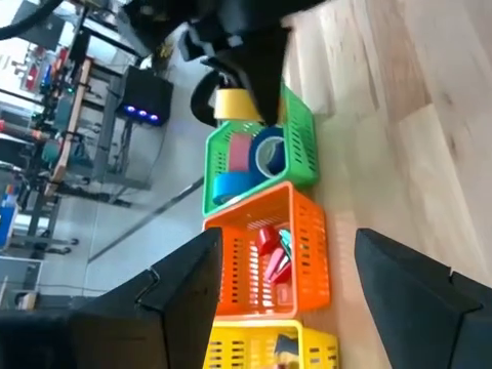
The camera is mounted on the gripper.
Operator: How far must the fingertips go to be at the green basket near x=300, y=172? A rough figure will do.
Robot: 208 mm
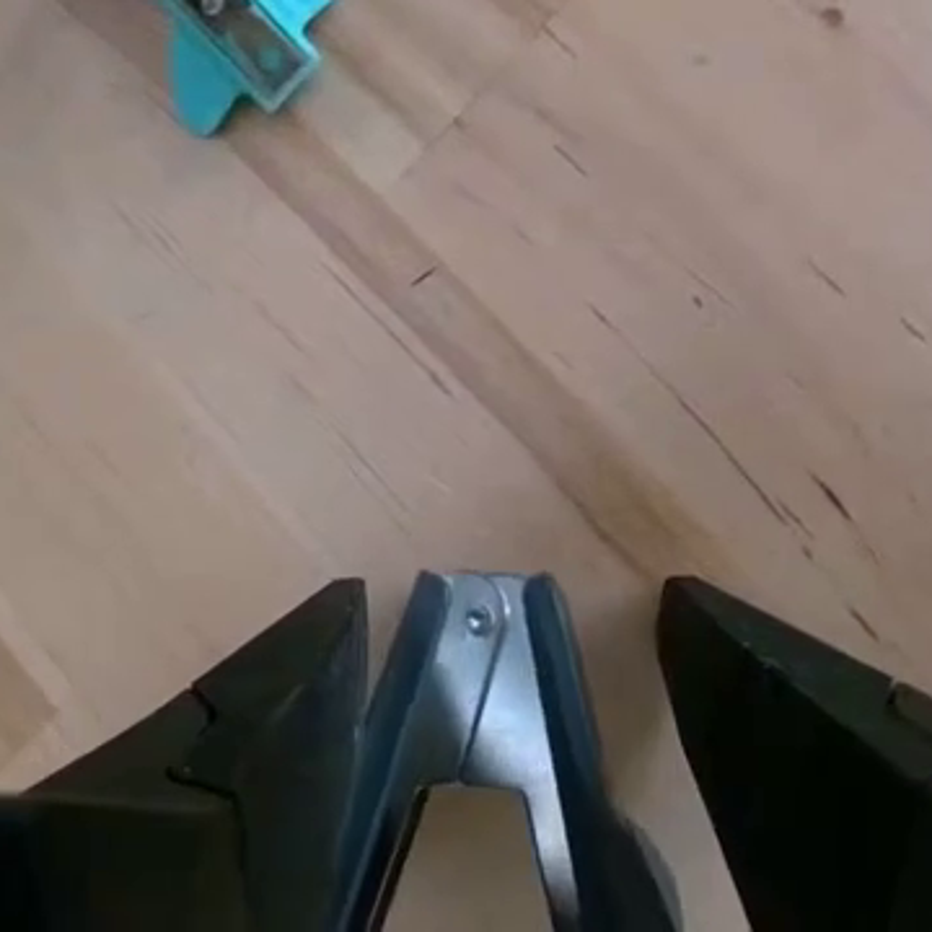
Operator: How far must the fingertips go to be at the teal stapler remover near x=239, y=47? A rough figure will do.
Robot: 90 mm
